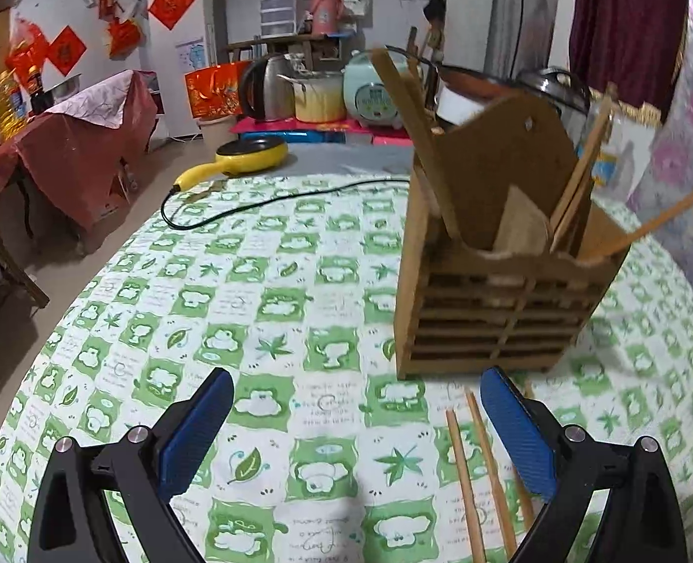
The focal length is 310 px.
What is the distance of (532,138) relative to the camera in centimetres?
15.4

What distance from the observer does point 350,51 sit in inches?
69.64

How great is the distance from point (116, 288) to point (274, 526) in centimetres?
30.6

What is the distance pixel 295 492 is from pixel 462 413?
4.97 inches

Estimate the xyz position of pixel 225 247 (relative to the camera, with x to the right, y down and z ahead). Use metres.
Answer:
(-0.142, -0.039, 0.339)

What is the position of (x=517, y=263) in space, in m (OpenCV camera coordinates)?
(0.091, -0.010, 0.146)

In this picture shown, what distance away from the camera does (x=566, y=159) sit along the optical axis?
6.21 inches

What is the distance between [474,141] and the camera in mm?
161

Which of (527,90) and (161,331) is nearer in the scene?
(161,331)

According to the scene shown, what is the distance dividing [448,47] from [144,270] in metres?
2.187

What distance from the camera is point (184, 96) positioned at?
1.797m

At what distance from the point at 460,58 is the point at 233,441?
2.308 m

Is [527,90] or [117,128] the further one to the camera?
[117,128]

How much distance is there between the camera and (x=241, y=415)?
191mm

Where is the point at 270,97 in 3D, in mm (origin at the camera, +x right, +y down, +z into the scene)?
(-235, -558, 794)

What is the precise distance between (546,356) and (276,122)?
925 millimetres

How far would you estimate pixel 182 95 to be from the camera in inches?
70.51

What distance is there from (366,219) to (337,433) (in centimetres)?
27.1

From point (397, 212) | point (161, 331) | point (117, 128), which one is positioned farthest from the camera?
point (117, 128)

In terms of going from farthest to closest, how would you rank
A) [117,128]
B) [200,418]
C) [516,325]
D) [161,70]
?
[161,70] > [117,128] > [516,325] > [200,418]

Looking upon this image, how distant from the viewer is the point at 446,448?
0.574ft

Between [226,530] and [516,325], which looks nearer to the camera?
[226,530]

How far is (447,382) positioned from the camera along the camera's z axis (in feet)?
0.701
